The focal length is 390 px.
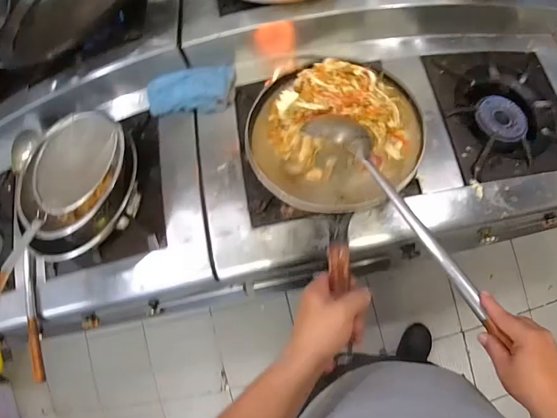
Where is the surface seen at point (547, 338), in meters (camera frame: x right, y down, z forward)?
(0.300, 0.145, 0.344)

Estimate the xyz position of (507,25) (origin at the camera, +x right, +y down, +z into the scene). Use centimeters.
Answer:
(52.1, -46.7, 74.9)

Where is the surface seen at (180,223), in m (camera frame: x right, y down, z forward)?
(-0.183, 0.024, 0.710)

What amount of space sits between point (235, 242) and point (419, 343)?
0.941 metres

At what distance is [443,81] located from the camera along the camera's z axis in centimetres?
72.0

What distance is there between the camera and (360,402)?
389 millimetres

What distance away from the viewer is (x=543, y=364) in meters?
0.322

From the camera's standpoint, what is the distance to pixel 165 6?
0.742m

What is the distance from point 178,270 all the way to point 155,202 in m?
0.138

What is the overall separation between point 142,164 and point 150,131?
6.9 cm

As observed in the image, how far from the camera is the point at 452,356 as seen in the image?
1.174m

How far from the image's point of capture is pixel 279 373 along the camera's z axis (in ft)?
1.262

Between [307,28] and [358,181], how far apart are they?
1.365 ft

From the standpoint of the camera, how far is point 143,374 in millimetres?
1454

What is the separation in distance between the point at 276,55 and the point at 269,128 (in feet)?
0.849

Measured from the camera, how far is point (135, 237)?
730 mm

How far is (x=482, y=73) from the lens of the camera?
723 mm
